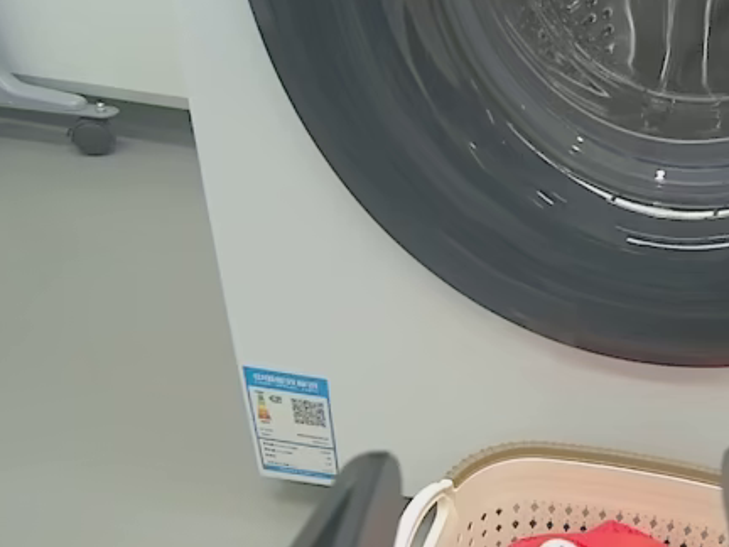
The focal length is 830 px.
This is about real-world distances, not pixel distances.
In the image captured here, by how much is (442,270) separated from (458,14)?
14.9 centimetres

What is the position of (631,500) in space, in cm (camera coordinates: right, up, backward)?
(17.3, -14.9, -51.3)

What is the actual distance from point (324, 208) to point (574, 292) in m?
0.17

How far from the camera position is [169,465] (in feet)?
2.30

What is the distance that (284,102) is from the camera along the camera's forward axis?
0.51m

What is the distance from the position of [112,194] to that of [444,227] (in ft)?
2.25

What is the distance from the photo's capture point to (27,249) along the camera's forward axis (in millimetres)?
985

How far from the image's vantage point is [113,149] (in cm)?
119.6

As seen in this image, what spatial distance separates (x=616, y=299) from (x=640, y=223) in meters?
0.05

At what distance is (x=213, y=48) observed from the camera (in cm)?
50.3

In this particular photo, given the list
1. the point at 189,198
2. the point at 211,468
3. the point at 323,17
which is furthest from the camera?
the point at 189,198

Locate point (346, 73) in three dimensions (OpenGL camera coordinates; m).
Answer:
(-0.007, 0.108, -0.467)

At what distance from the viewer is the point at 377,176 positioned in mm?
493

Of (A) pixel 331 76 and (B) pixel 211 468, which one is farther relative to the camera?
(B) pixel 211 468

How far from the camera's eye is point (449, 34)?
0.47 m

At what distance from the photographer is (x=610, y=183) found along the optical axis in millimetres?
481

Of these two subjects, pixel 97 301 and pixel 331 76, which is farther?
pixel 97 301

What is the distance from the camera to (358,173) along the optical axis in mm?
494

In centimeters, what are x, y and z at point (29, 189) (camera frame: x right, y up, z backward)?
(-39.1, 9.8, -110.1)

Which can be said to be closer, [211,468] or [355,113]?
[355,113]

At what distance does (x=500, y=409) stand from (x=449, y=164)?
18.9cm

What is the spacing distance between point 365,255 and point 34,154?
771 millimetres

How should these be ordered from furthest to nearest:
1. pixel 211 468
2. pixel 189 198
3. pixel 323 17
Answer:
pixel 189 198
pixel 211 468
pixel 323 17
